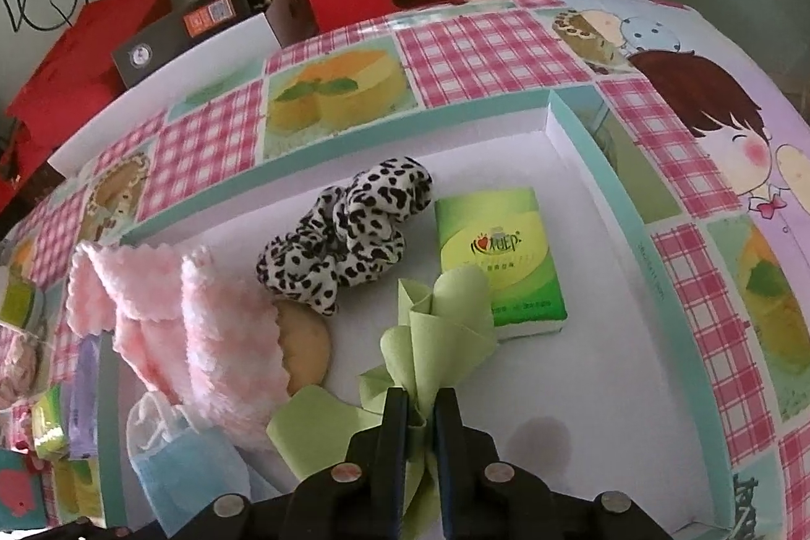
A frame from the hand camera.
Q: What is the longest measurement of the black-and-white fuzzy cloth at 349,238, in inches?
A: 3.0 inches
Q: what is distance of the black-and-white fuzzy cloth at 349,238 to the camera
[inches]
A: 6.0 inches
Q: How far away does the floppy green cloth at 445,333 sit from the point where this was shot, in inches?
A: 4.5 inches
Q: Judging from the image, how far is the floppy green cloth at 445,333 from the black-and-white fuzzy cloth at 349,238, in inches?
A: 2.4 inches
